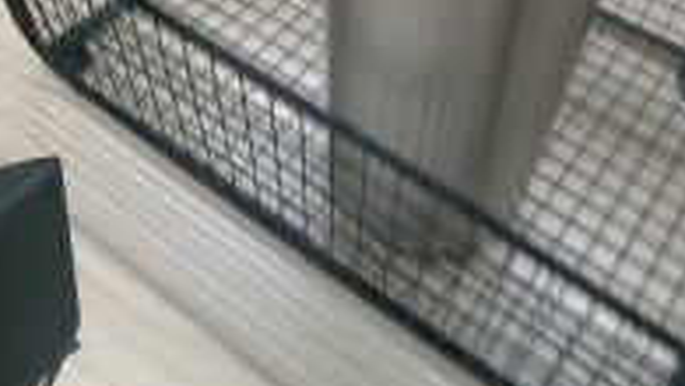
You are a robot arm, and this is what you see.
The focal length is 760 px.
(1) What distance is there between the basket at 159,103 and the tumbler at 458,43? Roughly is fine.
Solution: approximately 18cm
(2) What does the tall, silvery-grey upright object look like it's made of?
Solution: It looks like it's made of metal, possibly brushed steel.
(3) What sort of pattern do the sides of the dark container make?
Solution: A grid of small openings
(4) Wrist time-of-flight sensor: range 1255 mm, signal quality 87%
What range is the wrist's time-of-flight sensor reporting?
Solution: The wrist's time-of-flight sensor is reporting a range of 1255 mm.
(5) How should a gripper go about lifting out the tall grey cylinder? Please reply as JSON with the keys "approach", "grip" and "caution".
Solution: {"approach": "come in from above, clear of the rim", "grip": "close gently and evenly around the sides", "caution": "keep it upright and lift straight up so it doesn't catch on the rim"}
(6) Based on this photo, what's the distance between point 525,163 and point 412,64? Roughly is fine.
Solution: approximately 7cm
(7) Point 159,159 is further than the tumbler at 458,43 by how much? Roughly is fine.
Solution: approximately 12cm
